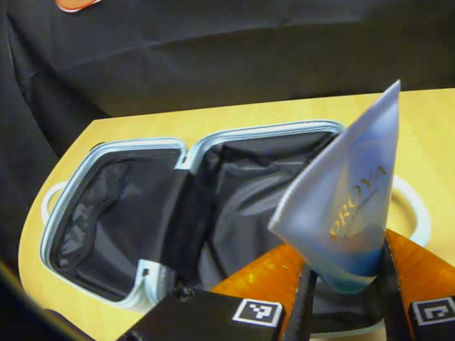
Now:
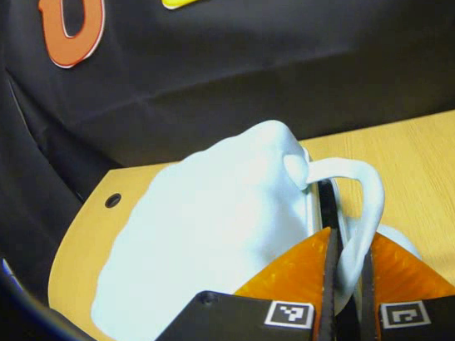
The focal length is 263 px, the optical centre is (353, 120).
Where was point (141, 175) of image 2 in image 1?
[130, 125]
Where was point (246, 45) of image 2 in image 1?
[265, 4]
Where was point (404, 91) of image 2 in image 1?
[398, 65]
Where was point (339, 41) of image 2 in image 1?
[351, 12]
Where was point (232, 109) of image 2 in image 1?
[238, 63]
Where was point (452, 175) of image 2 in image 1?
[436, 141]
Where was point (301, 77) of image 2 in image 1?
[310, 41]
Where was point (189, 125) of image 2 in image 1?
[191, 75]
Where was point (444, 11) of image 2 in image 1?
[446, 1]
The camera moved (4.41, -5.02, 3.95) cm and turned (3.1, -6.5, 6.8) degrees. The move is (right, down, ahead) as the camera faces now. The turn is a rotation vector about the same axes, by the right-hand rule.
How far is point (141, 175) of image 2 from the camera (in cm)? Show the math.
Match in image 1: (130, 125)
Lens distortion: too large to triangulate
Depth ≈ 45.5 cm
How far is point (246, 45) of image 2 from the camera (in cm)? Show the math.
Match in image 1: (265, 4)
Lens distortion: too large to triangulate
Depth ≈ 38.9 cm
